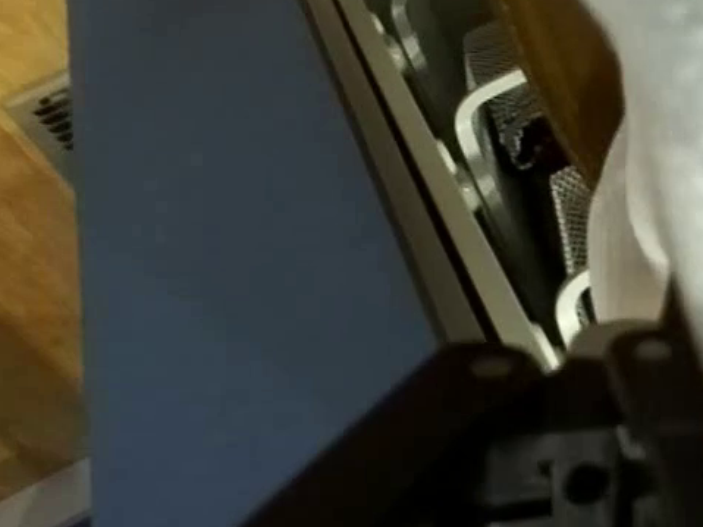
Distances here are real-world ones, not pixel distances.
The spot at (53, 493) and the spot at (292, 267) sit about 113.9 centimeters from each other.
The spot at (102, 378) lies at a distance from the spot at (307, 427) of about 9.4 centimeters.
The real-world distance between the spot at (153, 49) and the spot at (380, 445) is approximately 47.4 centimeters.
